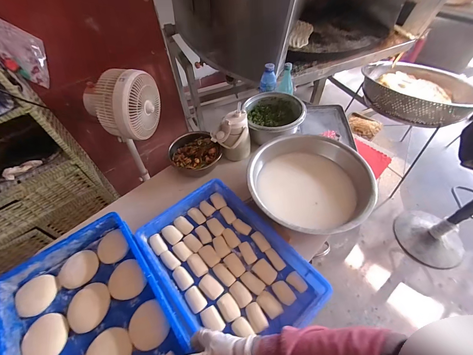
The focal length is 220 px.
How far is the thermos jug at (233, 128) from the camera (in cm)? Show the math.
Endpoints: (239, 101), (238, 161)
Actual span ≈ 21.9 cm
Span in pixels = sqrt((239 - 238)^2 + (161 - 101)^2) = 60 px
Depth = focal length * actual span / span in pixels = 220 * 21.9 / 60 = 80.3 cm
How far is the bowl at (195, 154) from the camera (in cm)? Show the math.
Endpoints: (168, 154), (222, 154)
Actual span ≈ 20.7 cm
Span in pixels = 222 - 168 = 54 px
Depth = focal length * actual span / span in pixels = 220 * 20.7 / 54 = 84.3 cm
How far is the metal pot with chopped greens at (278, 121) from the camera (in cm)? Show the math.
Endpoints: (248, 126), (306, 106)
Actual span ≈ 25.2 cm
Span in pixels = sqrt((306 - 248)^2 + (126 - 106)^2) = 61 px
Depth = focal length * actual span / span in pixels = 220 * 25.2 / 61 = 90.9 cm
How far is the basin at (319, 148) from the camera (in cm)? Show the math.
Endpoints: (247, 184), (377, 184)
Actual span ≈ 41.5 cm
Span in pixels = 377 - 247 = 130 px
Depth = focal length * actual span / span in pixels = 220 * 41.5 / 130 = 70.2 cm
